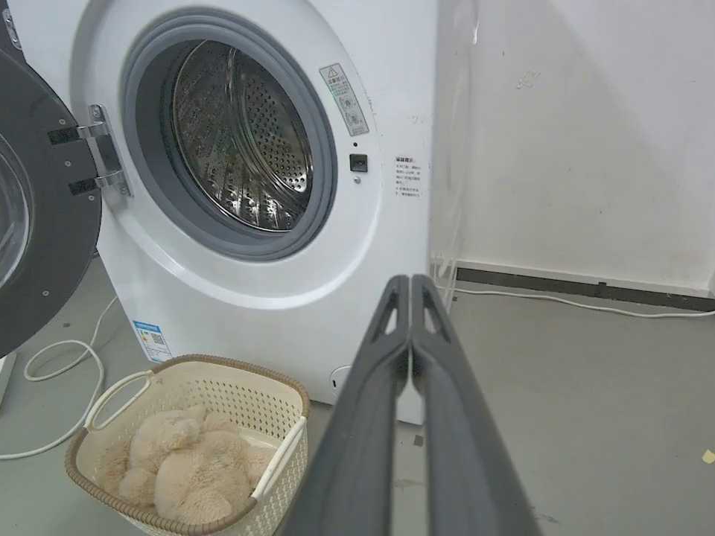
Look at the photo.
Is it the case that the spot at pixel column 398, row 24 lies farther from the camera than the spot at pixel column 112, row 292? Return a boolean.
False
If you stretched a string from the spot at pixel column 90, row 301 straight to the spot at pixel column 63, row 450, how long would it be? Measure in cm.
They're about 56.4 cm apart.
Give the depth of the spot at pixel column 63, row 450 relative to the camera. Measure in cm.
70.0 cm from the camera.
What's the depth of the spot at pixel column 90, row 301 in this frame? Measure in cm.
I'd estimate 114.9 cm.
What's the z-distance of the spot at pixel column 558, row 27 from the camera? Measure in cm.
Depth: 69.8 cm.
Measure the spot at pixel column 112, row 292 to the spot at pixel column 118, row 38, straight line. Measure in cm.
87.4 cm
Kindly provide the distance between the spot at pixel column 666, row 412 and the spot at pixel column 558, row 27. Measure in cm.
That's roughly 80.7 cm.
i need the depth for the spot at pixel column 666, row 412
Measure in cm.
I'd estimate 62.9 cm.
